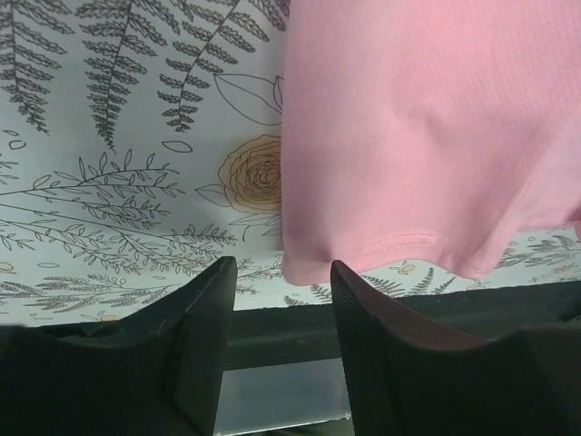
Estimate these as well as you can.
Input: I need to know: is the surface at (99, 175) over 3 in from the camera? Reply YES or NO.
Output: YES
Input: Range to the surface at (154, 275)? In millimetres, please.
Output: ~173 mm
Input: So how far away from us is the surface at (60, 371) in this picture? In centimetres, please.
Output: ~4.1 cm
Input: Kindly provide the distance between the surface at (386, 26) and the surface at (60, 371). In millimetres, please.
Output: ~98 mm
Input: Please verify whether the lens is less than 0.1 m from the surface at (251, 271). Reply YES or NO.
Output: NO
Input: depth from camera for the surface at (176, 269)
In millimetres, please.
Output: ~171 mm
